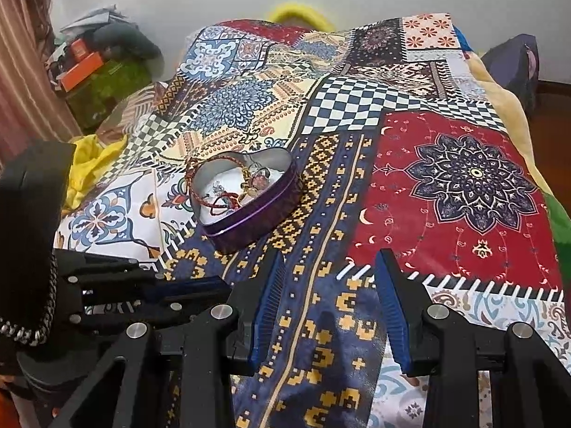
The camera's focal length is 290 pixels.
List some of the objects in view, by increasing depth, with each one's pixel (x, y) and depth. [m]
purple heart-shaped tin: [256, 217]; 0.214 m
red beaded bracelet: [193, 164]; 0.298 m
yellow cloth: [507, 106]; 0.387 m
yellow cloth: [91, 160]; 0.588 m
dark purple backpack: [513, 64]; 1.004 m

